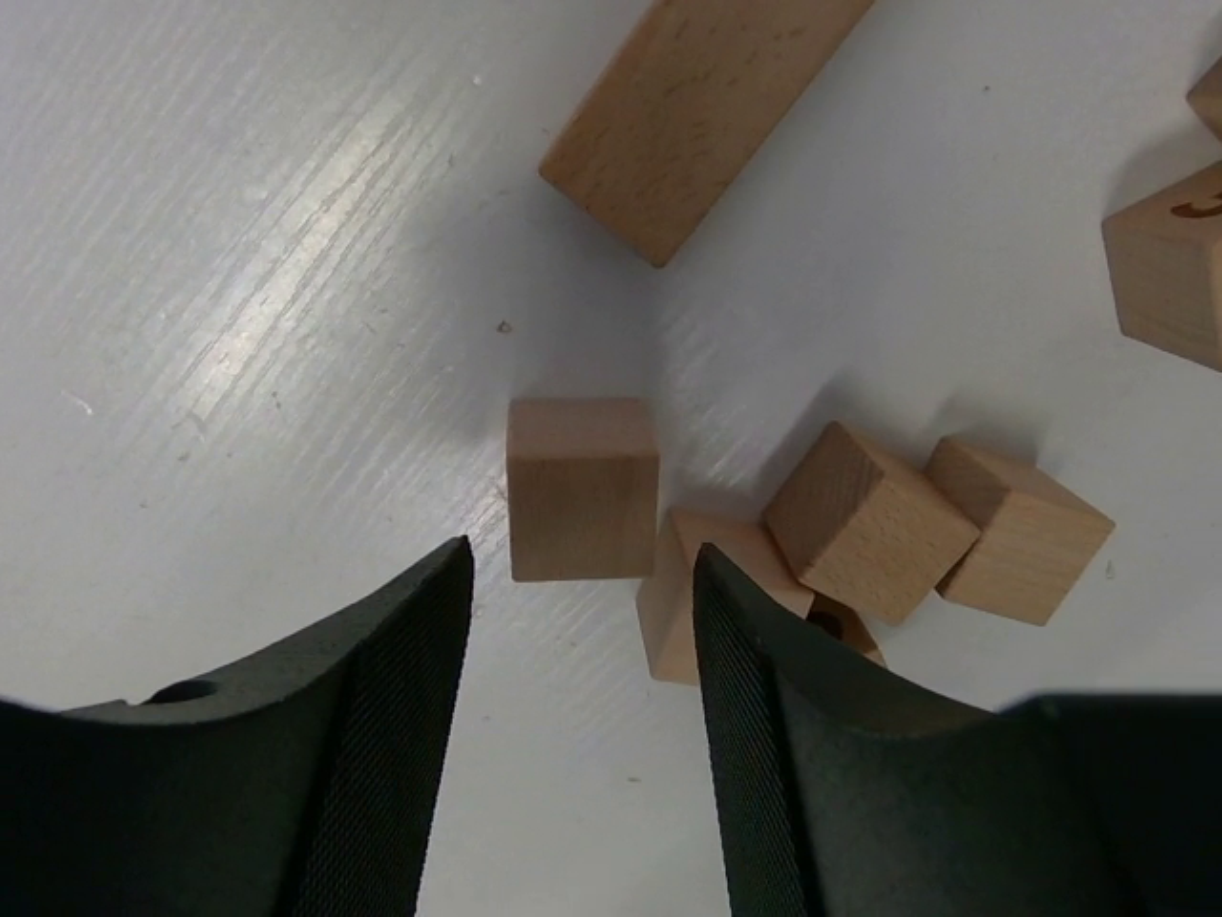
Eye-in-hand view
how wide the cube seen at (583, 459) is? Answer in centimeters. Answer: 2.8cm
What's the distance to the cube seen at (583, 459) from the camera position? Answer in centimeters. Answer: 14.0cm
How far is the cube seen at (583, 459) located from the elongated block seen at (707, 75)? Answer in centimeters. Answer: 7.1cm
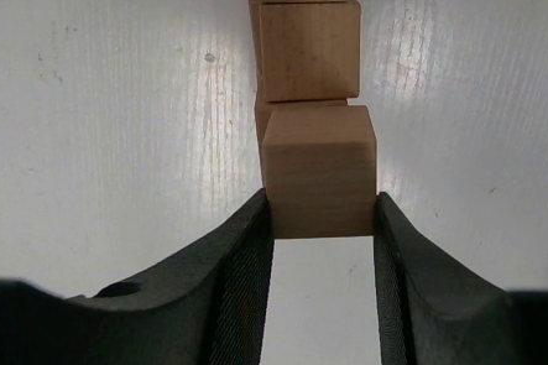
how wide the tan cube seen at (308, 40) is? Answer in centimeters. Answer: 3.0cm
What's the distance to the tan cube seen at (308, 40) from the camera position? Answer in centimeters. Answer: 14.6cm
